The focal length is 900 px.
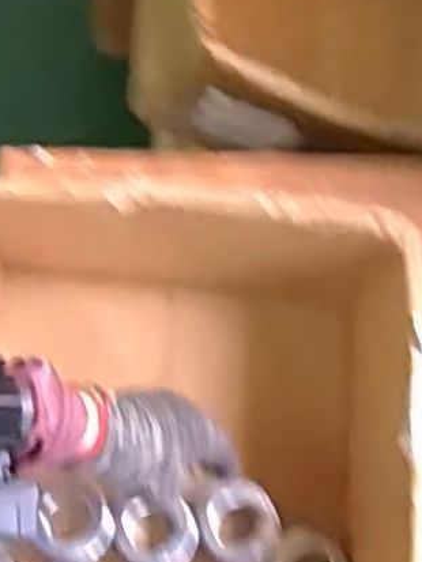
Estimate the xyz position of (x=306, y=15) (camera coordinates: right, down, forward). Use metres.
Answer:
(0.106, -0.299, 1.090)

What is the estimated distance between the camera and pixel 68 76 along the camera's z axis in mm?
1794

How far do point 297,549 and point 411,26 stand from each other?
26.67 inches

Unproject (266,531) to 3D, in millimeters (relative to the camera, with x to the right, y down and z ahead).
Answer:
(42, 191, 679)

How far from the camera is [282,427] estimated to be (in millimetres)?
729

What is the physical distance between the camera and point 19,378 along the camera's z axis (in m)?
0.460

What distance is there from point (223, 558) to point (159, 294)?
219mm

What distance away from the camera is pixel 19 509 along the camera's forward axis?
464mm

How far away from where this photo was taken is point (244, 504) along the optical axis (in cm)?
67.3

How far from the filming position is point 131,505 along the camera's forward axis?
0.659 m

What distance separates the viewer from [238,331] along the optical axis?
744 millimetres

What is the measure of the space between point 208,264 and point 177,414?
0.593ft

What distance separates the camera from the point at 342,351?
0.726 m

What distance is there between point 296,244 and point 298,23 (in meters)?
0.525

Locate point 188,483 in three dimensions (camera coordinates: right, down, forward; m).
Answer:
(-0.017, 0.154, 0.677)

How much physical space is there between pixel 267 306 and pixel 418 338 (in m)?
0.174

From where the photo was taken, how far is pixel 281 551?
665 mm

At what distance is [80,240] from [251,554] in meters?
0.266
